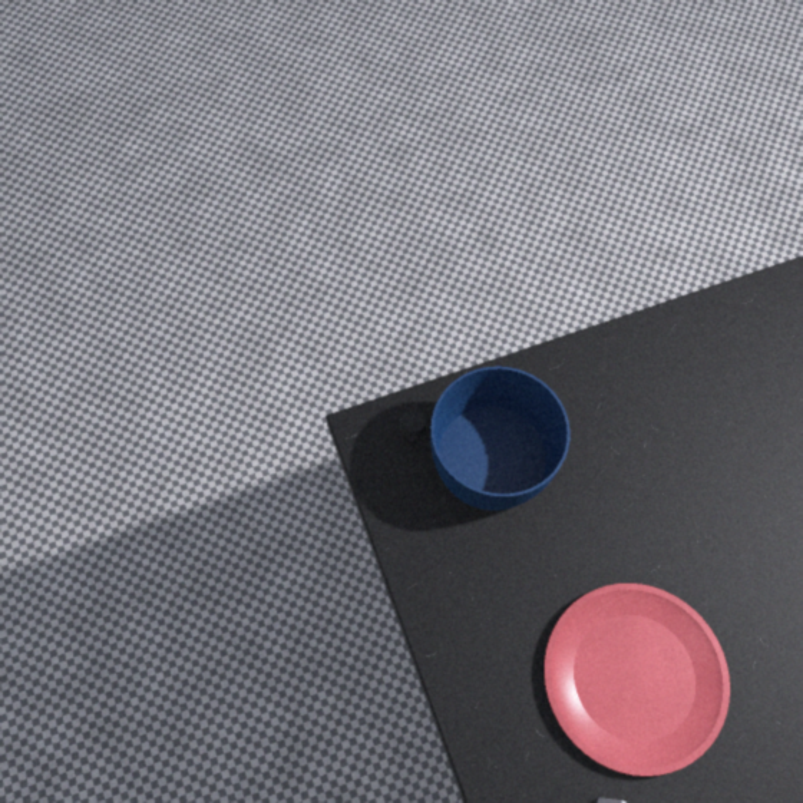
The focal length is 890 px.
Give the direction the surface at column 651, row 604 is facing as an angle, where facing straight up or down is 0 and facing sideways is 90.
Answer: about 22°
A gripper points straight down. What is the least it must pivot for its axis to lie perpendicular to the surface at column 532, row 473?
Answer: about 1°
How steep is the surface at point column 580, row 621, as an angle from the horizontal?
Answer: about 22°
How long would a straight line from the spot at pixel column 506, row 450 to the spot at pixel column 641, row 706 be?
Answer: about 8.6 inches
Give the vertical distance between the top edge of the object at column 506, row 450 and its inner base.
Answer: about 2.4 inches
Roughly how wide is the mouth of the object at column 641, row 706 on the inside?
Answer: about 5.0 inches
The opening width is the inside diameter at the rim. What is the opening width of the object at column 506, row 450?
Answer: about 4.0 inches
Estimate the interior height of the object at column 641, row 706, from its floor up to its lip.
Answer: about 0.3 inches
